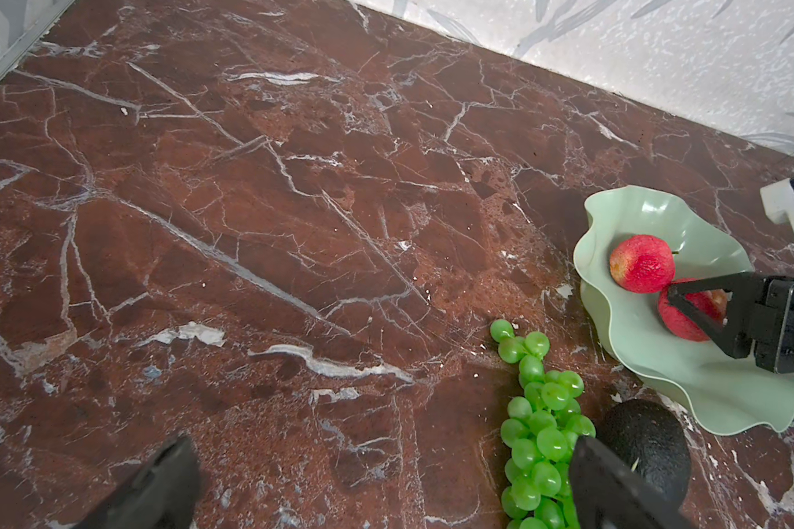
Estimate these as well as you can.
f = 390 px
### If the camera were level and pointing due north, would the red apple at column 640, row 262 be toward the west or east?
East

### Would shoving the bowl at column 737, row 397 leftward bring it closer to the middle of the picture?
Yes

### If the picture were flipped upside down, would the avocado be above the red apple?
Yes

